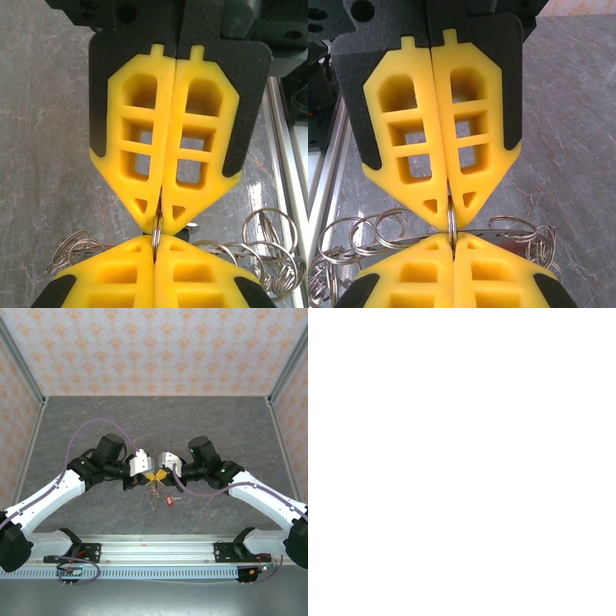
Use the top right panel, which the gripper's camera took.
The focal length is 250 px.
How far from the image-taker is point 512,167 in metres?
0.344

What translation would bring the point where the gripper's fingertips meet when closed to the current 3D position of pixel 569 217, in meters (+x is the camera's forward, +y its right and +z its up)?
(0.211, 0.131, -0.043)

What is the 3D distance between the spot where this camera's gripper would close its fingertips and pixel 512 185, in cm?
24.5

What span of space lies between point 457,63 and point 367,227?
26.7 centimetres

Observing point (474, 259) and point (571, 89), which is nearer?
point (474, 259)

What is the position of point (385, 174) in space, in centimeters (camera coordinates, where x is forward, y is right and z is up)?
(8.1, -2.5, -0.7)

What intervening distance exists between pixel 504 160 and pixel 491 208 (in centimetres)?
23.2

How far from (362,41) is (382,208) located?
10.47 inches

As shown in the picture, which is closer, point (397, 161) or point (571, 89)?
point (397, 161)

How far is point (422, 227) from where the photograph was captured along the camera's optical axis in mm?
294

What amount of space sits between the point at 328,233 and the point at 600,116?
0.421m

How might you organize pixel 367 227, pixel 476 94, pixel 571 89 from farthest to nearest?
pixel 571 89
pixel 367 227
pixel 476 94

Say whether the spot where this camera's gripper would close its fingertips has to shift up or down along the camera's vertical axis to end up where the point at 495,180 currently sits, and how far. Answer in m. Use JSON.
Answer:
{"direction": "up", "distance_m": 0.025}

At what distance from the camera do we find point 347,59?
69 mm

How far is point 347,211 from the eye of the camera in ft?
0.995

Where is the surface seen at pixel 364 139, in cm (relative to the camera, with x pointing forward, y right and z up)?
(7.7, -3.0, 0.4)

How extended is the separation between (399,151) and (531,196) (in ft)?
0.885

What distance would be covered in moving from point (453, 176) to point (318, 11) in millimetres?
68

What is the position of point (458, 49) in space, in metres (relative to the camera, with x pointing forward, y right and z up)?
(0.073, -0.001, 0.031)

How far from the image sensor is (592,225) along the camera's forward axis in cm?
29.9

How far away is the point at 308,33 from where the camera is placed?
86 mm

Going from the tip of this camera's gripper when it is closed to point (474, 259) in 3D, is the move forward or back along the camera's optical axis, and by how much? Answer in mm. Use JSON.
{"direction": "back", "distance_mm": 22}

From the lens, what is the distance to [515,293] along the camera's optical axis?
0.059 meters

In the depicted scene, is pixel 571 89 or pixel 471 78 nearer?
pixel 471 78

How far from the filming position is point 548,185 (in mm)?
329

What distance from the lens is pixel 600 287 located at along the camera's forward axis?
262 millimetres

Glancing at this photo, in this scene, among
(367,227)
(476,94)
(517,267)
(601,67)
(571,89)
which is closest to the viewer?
(517,267)
